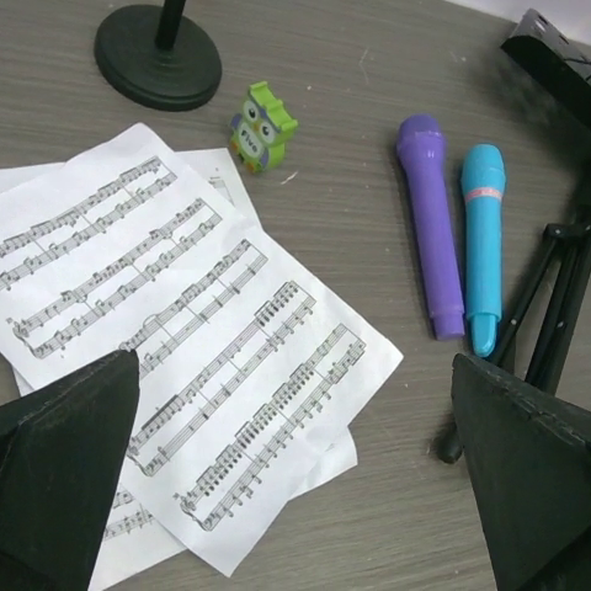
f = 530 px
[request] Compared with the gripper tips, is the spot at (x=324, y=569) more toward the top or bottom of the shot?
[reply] The spot at (x=324, y=569) is nearer the bottom of the shot than the gripper tips.
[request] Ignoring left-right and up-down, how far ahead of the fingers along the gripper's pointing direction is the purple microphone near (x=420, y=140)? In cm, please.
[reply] The approach depth from the fingertips to the purple microphone near (x=420, y=140) is about 37.2cm.
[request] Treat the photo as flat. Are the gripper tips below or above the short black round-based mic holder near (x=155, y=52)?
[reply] In the photo, the gripper tips are below the short black round-based mic holder near (x=155, y=52).
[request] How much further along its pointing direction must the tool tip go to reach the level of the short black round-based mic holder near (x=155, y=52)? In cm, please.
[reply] The along-axis distance from the fingertips to the short black round-based mic holder near (x=155, y=52) works out to 38.0cm.
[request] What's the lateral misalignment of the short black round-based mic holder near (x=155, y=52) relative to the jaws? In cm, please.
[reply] I need to move sideways to line up with the short black round-based mic holder near (x=155, y=52), and the move is 12.6cm left.
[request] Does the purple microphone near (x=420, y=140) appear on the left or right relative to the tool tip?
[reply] Aligning the TCP with the purple microphone near (x=420, y=140) requires a shift to the right.
